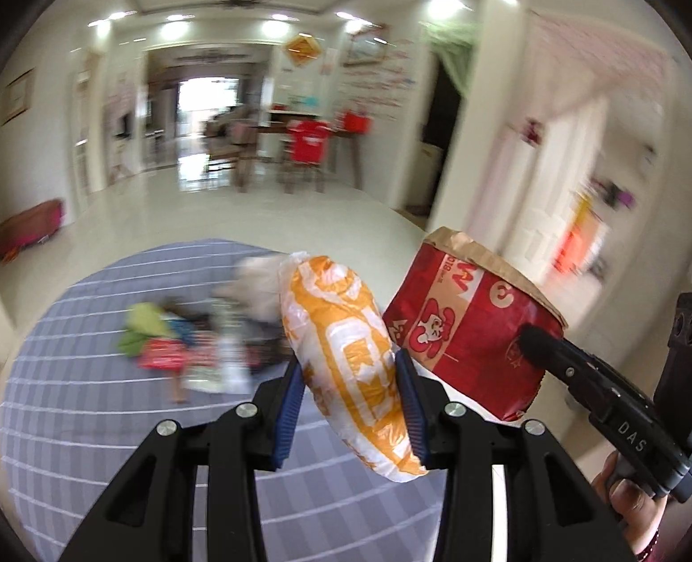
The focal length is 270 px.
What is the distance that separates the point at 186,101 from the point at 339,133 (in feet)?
9.96

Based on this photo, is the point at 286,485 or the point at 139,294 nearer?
the point at 286,485

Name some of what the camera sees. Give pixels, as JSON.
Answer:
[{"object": "orange-and-white plastic bag", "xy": [346, 347]}, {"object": "grey checked cloth", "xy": [79, 414]}]

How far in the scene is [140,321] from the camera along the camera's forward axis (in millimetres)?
237

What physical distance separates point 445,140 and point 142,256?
292.3 cm

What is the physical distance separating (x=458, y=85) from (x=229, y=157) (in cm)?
232.0

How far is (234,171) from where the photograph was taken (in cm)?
301.7

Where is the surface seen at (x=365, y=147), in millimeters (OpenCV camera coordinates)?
(233, -1604, 3001)

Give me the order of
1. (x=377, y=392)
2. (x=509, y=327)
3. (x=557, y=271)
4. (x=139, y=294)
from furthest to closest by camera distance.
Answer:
(x=557, y=271) > (x=139, y=294) > (x=509, y=327) > (x=377, y=392)

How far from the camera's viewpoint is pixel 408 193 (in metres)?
2.85

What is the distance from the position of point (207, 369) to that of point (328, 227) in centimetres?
204.5

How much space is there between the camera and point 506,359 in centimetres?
12.7

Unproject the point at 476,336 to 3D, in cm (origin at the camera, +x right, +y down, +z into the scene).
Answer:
(7.1, 3.0, 13.7)

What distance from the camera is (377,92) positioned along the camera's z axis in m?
2.60

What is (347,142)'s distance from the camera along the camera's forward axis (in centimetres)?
327.2

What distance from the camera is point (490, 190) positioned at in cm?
140.7

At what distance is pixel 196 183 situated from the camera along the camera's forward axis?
2.77 metres

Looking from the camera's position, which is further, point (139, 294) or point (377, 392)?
point (139, 294)
